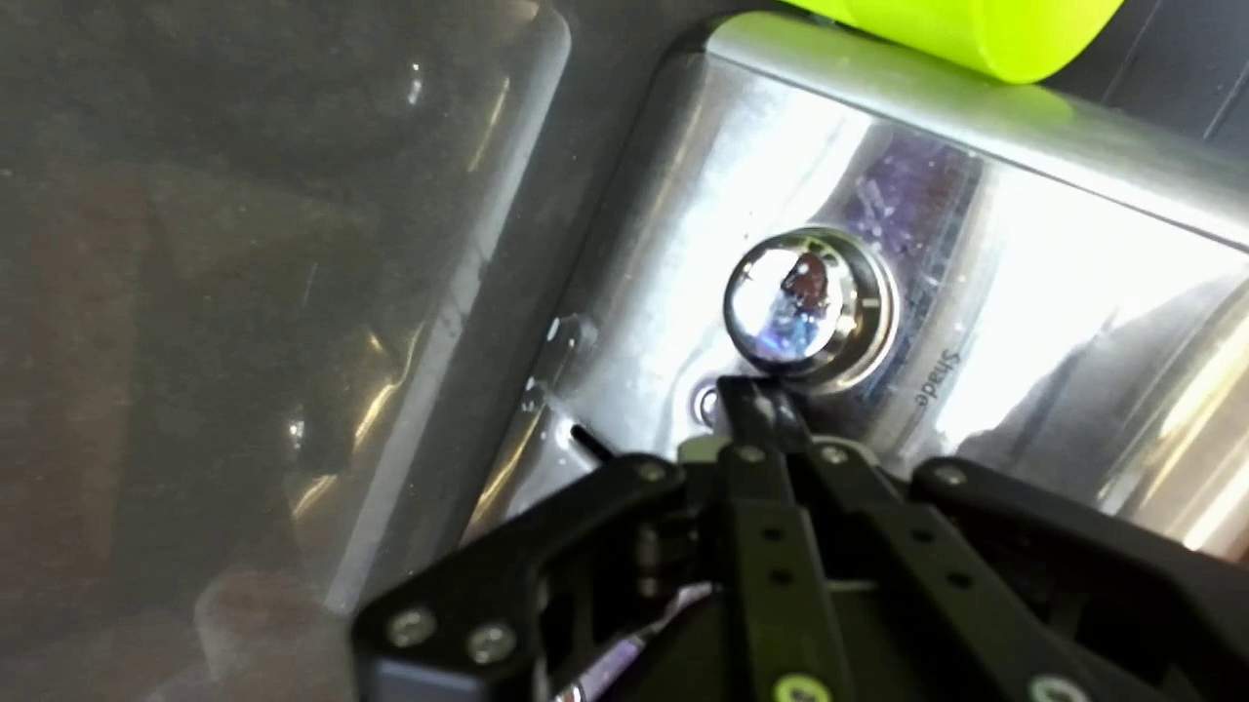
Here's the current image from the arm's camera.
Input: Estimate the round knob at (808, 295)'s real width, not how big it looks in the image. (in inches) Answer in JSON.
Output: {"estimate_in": 1.6}
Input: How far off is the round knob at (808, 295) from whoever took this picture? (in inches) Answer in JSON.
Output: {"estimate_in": 6.4}
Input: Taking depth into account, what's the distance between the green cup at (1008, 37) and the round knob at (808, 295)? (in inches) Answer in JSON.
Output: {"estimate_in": 2.7}
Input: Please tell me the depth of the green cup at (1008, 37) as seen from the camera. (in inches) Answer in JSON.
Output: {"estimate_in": 6.0}
